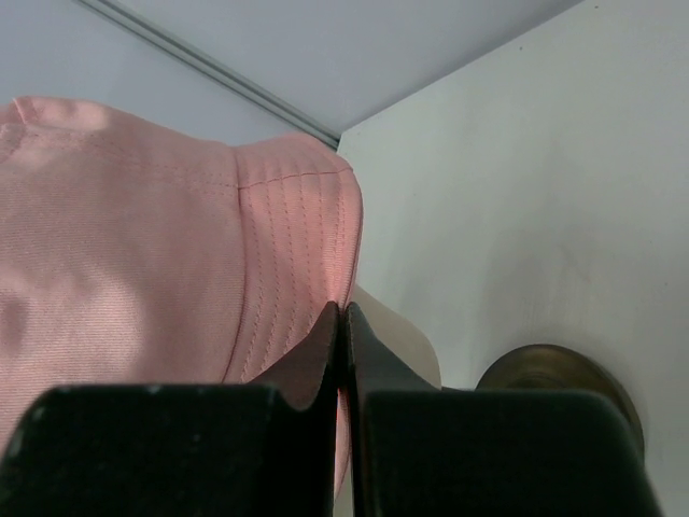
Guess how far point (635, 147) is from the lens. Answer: About 16.2 in
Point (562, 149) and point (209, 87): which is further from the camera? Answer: Point (209, 87)
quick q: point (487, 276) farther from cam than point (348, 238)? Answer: Yes
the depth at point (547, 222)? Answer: About 18.3 in
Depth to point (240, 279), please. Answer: About 7.0 in
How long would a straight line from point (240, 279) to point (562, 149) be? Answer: About 17.3 in
